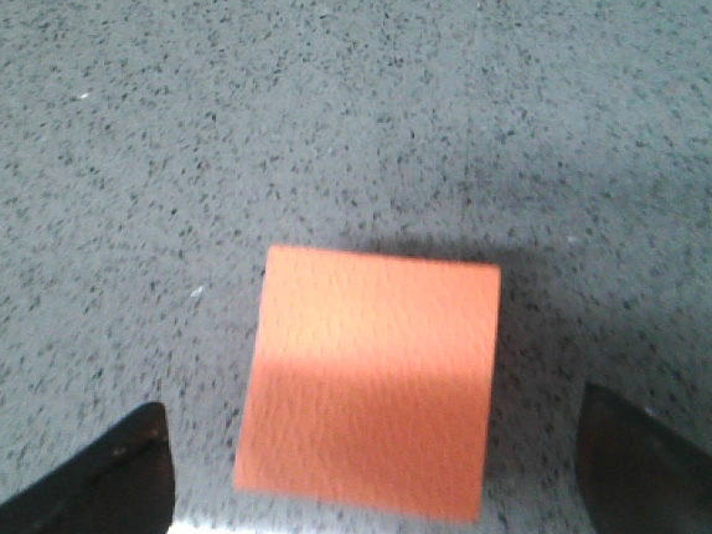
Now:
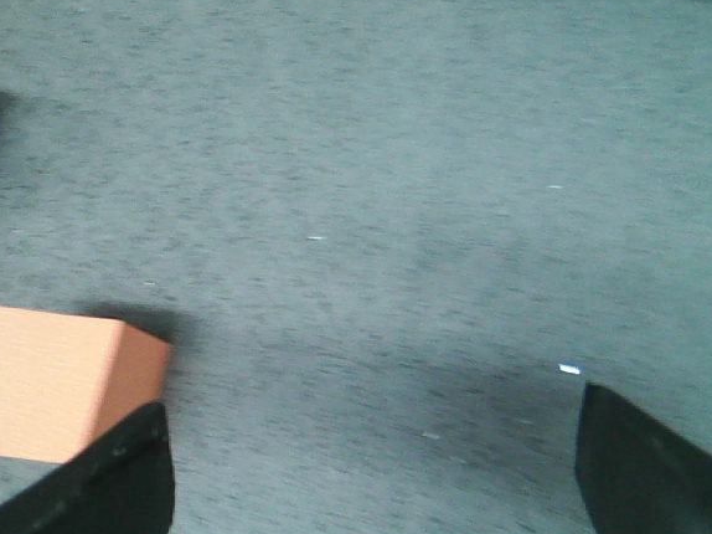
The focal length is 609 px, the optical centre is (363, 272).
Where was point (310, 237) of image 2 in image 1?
[80, 91]
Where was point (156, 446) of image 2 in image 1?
on the gripper
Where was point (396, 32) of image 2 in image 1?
out of view
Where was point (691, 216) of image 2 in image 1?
out of view
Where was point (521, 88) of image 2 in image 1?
out of view
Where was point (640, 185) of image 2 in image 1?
out of view
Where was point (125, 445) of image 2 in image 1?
on the gripper
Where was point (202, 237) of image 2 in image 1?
out of view
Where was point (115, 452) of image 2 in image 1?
on the gripper
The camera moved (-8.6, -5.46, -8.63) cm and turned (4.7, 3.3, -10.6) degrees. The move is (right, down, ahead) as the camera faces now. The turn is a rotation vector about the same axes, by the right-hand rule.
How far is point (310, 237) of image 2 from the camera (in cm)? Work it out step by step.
Match in image 1: (80, 91)
Lens distortion: small
Without the rotation = (80, 91) rotated by (-4.7, -3.3, 10.6) degrees = (78, 88)
Disparity in x = 78 - 310 = -232 px
Pixels from centre = 78 - 363 = -285 px
Depth = (focal length * move right - pixels from centre * move ahead) / disparity = (609 * (-8.6) - (-285) * (-8.63)) / (-232) = (-5237.4 - 2459.55) / (-232) = -7696.95 / (-232) = 33.2 cm
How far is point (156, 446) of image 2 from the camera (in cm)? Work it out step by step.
Match in image 1: it moves with the camera, so can't triangulate
Estimated depth ~ 10.5 cm
